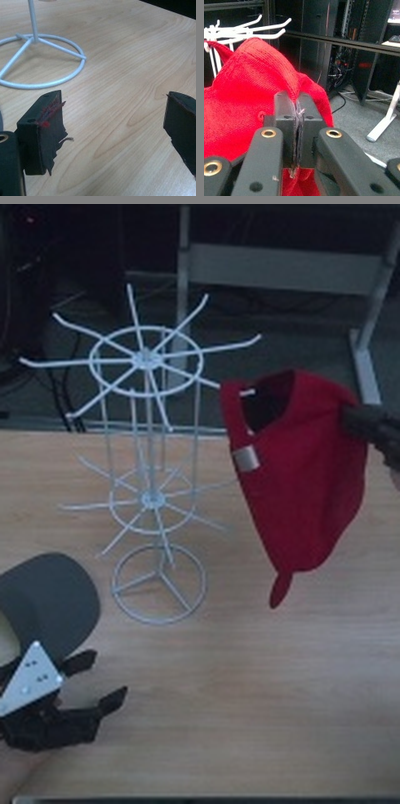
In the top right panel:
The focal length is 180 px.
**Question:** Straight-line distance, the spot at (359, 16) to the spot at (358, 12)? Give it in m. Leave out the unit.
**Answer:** 0.04

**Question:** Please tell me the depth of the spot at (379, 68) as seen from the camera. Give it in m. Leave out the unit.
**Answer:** 2.05

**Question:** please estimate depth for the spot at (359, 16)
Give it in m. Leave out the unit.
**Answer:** 1.89

